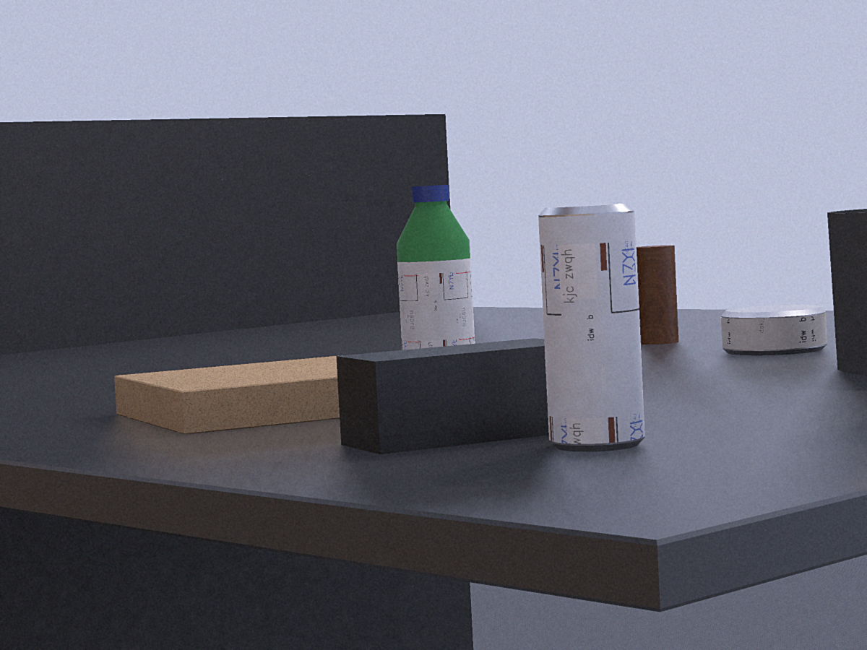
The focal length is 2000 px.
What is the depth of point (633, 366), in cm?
109.2
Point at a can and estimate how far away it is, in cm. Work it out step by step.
Location: (774, 330)
Opposite edges: (722, 332), (826, 328)
Size in pixels = √((826 - 722)² + (332 - 328)²) = 104 px
Actual size ≈ 8.3 cm
Depth = focal length · actual size / size in pixels = 2000 · 8.3 / 104 = 159.6 cm
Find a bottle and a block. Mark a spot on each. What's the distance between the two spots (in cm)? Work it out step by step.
Bottle: at (434, 274), depth ≈ 160.7 cm
Block: at (443, 396), depth ≈ 114.1 cm
Gap across the image ≈ 8.1 cm
Depth gap = 160.7 - 114.1 = 46.6 cm
Straight-line distance = √(gap across the image² + depth gap²) = √(8.1² + 46.6²) = 47.3 cm
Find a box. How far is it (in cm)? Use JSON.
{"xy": [232, 396], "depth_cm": 128.4}
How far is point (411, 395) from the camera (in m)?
1.133
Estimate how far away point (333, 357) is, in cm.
147.3
